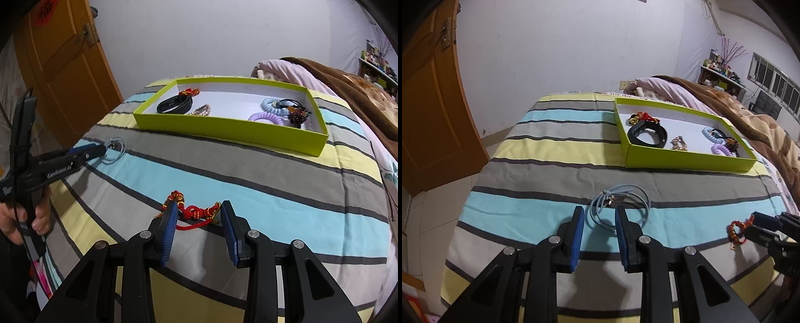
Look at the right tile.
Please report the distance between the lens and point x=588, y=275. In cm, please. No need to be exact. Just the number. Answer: 10
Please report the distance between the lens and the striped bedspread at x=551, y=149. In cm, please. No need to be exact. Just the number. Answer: 20
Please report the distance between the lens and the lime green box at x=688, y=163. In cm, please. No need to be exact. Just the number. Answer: 17
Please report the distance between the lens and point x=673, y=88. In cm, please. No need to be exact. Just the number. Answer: 51
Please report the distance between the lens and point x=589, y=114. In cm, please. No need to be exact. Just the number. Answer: 27
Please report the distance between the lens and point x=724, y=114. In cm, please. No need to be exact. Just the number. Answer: 48
